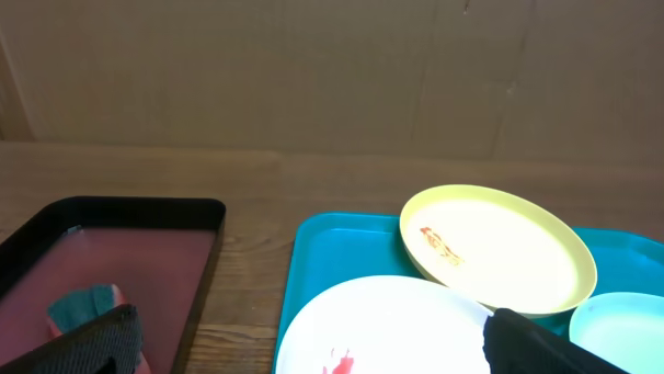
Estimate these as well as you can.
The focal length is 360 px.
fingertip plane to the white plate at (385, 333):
138 millimeters
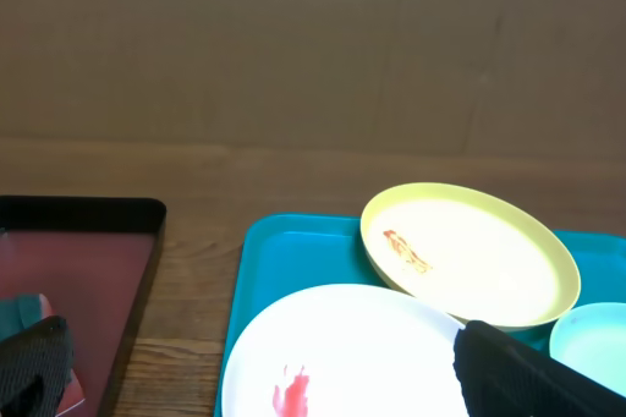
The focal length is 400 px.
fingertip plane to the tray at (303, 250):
261 millimeters
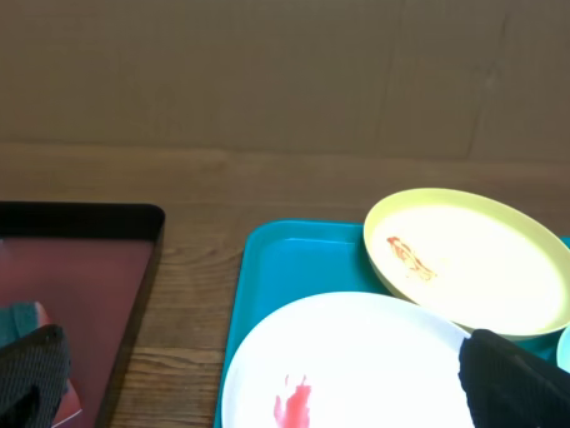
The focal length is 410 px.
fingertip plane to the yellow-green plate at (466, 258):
255 millimeters
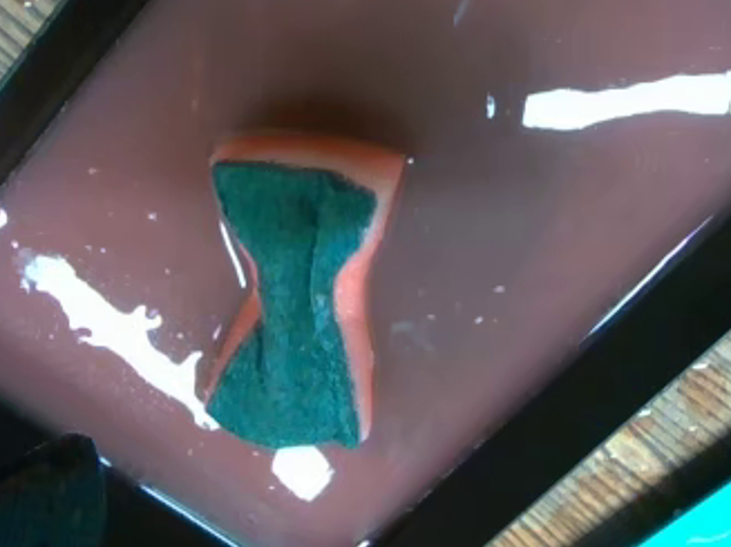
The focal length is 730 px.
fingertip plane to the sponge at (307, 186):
106 millimeters
